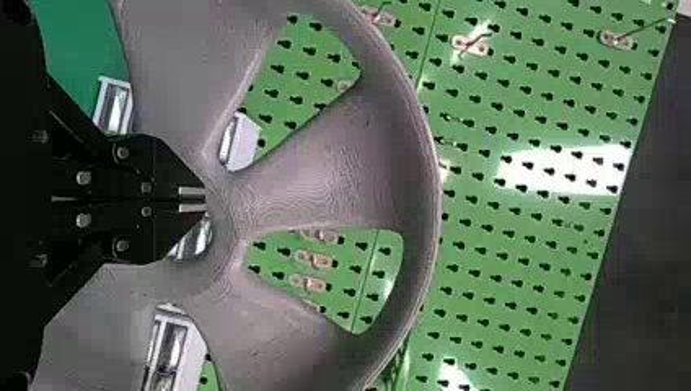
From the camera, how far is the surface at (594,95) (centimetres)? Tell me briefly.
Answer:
Close to 73.4 centimetres.
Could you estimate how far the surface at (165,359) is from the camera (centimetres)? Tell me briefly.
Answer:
It's 54.9 centimetres away.
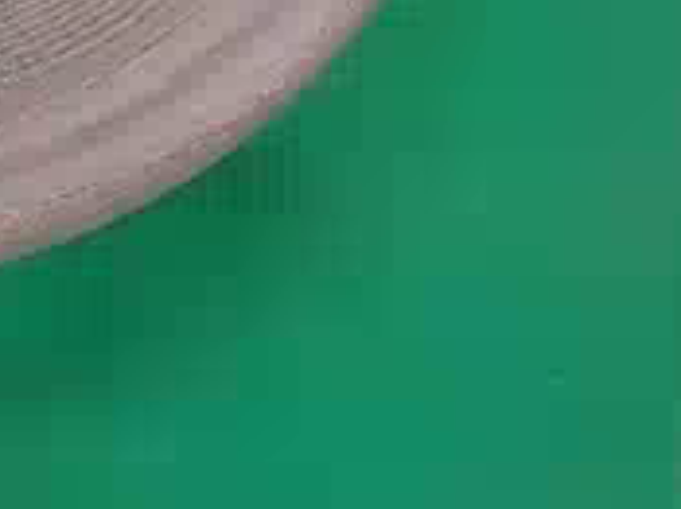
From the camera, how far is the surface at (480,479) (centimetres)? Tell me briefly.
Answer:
Close to 35.2 centimetres.
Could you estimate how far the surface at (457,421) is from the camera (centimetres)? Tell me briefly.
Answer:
It's 34.5 centimetres away.
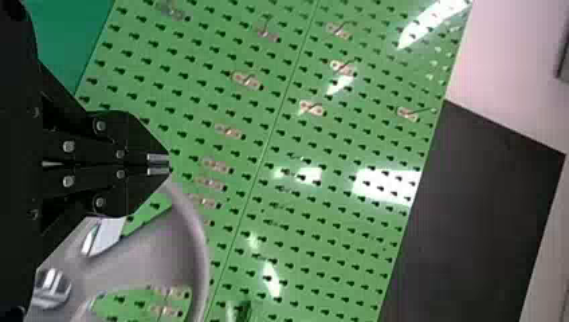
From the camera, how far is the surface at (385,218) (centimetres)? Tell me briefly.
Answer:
Close to 88.6 centimetres.
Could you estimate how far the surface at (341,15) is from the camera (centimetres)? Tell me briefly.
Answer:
It's 87.1 centimetres away.
